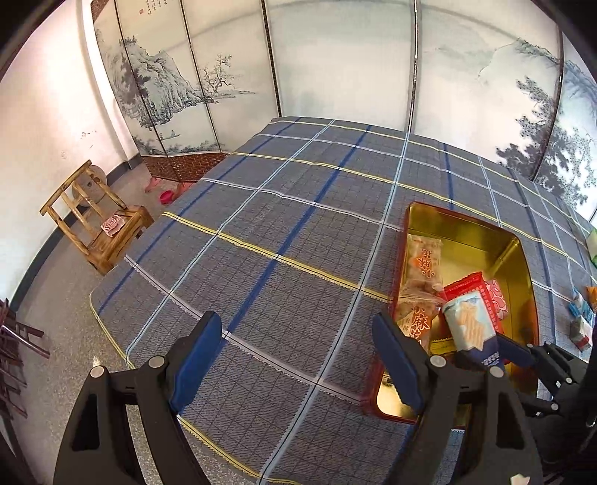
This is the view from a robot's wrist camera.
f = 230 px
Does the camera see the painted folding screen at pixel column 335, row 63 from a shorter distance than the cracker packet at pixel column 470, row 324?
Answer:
no
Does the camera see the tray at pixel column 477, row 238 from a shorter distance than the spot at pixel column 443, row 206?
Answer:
yes
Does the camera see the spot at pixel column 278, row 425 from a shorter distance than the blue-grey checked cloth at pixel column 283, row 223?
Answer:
yes
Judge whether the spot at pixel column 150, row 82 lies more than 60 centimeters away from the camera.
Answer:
yes
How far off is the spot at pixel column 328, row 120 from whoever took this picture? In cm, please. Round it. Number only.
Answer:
57
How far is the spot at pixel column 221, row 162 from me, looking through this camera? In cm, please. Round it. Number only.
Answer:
47
